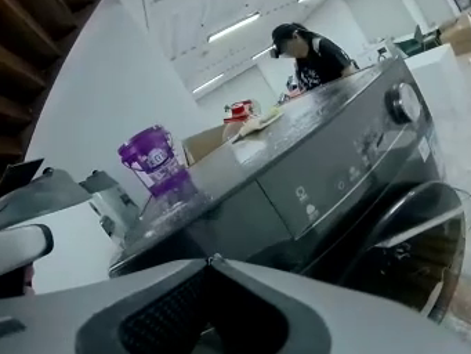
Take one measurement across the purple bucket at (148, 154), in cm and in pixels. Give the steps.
Real size: about 12.9 cm
Edges: (134, 172), (173, 152)
Size in pixels = sqrt((173 - 134)^2 + (172 - 152)^2) = 44 px
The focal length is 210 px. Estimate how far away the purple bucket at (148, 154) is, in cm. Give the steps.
Distance = focal length * real size / size in pixels = 210 * 12.9 / 44 = 61.6 cm
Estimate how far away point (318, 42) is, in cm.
115.4
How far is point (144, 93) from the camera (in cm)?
157.5
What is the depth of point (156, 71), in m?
1.603
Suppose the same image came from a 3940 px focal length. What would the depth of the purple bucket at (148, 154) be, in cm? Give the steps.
Distance = focal length * real size / size in pixels = 3940 * 12.9 / 44 = 1155.1 cm
